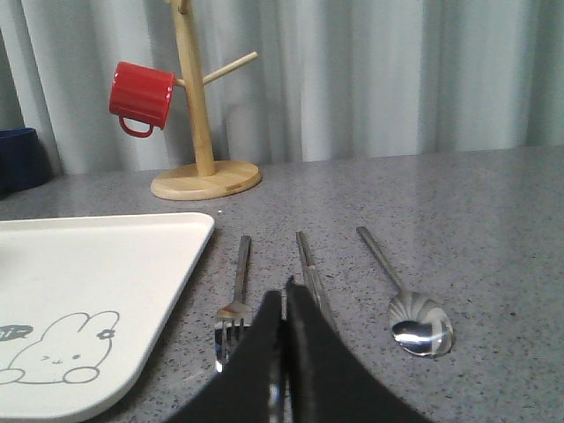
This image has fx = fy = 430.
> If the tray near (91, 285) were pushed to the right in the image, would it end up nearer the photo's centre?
yes
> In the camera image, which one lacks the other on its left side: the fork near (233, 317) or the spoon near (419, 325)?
the fork
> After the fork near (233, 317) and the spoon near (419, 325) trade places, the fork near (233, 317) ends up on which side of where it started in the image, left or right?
right
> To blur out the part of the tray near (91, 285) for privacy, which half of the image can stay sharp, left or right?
right
